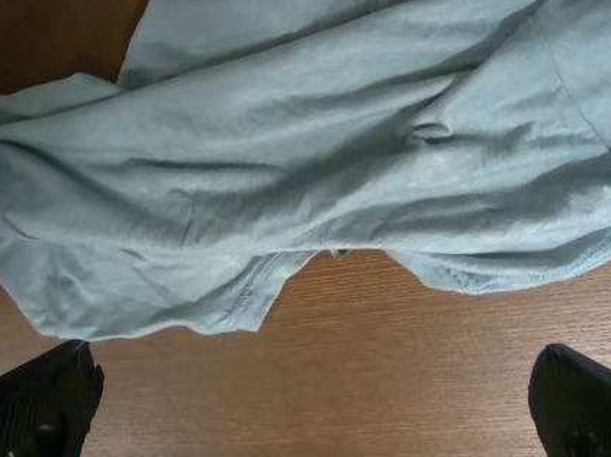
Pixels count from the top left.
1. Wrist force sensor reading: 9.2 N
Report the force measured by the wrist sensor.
The wrist sensor measures a force of 9.2 N.
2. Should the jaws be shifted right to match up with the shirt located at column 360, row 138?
Yep
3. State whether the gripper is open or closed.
The gripper is open.
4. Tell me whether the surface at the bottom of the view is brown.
Yes, the surface at the bottom of the view is brown.
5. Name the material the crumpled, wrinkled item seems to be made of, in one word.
Fabric
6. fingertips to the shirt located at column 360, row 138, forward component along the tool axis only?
21.3 cm
